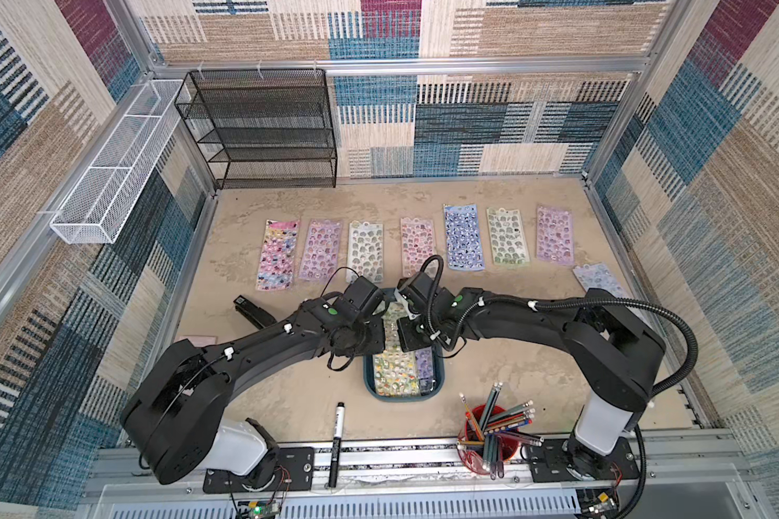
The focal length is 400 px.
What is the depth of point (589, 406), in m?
0.575
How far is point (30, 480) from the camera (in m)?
0.625
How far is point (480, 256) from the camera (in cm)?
104.3
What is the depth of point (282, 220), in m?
1.137
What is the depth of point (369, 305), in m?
0.698
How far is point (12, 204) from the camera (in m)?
0.601
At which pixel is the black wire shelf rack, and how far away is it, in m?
(254, 128), 1.118 m
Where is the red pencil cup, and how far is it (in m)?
(487, 439), 0.716 m
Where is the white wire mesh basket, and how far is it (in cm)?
(100, 204), 72.1 cm
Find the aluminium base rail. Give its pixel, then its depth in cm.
(406, 482), 74.0 cm
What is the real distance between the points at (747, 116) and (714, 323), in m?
0.411
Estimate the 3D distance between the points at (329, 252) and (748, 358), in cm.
90.6
